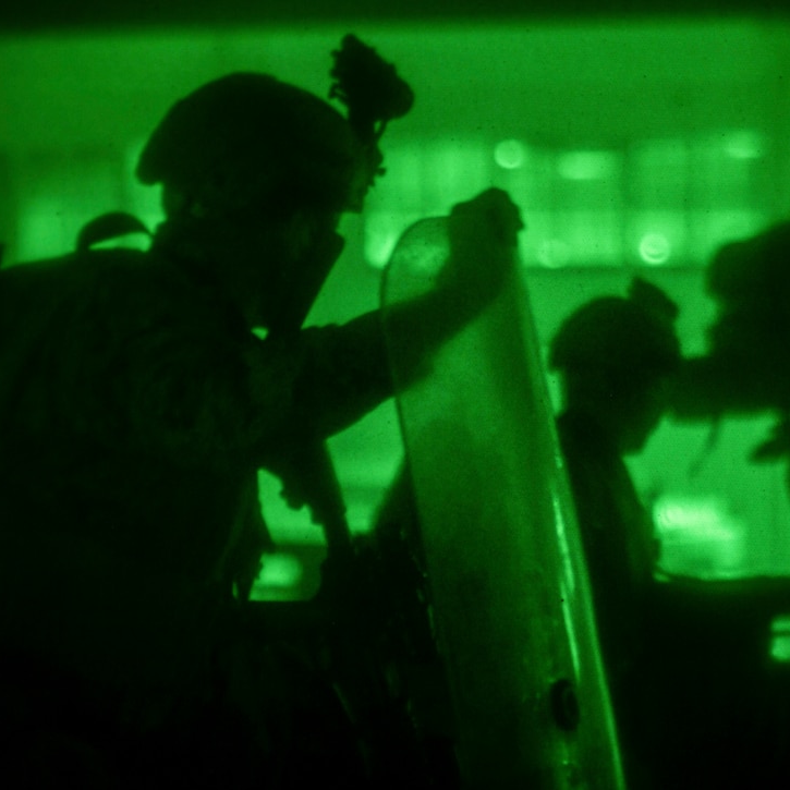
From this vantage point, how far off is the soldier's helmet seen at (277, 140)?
roughly 1.50 m
